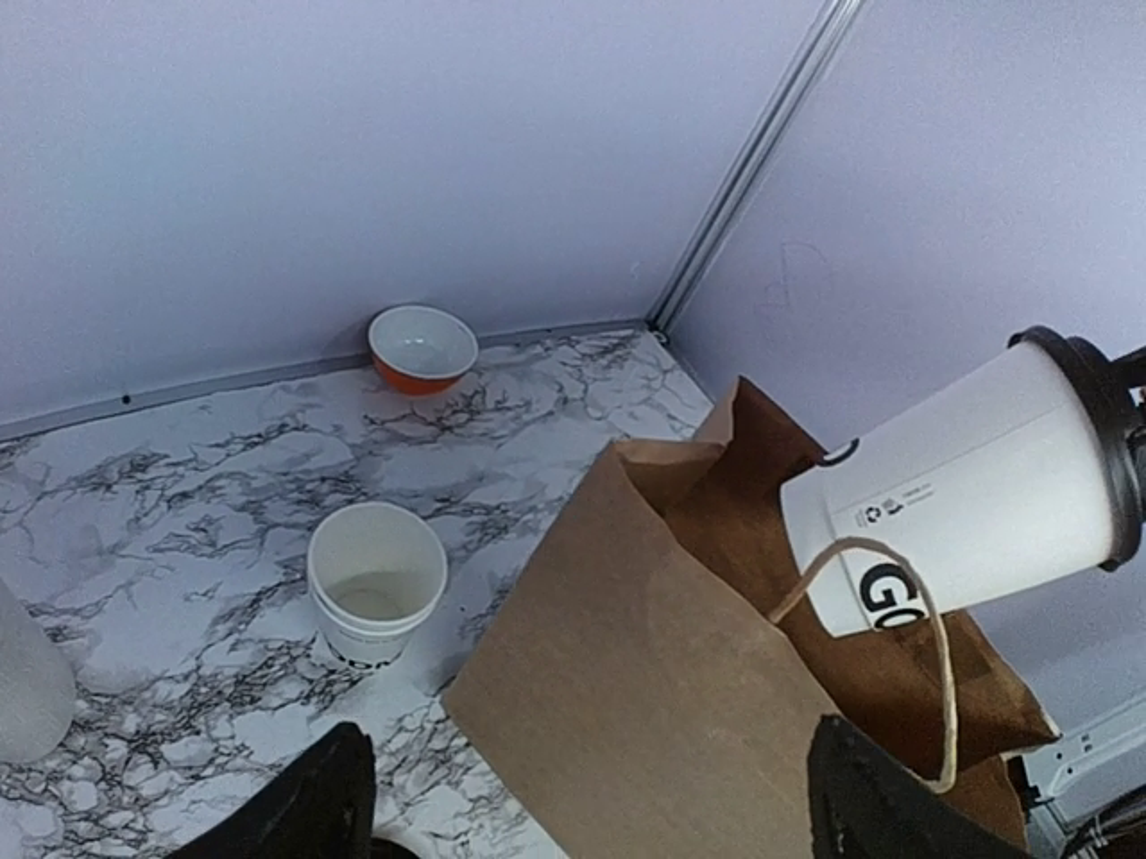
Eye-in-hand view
The true width of the orange bowl is 4.5 in.
Measured in 3D, the distance from the bag at pixel <631, 693> to the lidless white cup at pixel <376, 559> is 8.6 in.
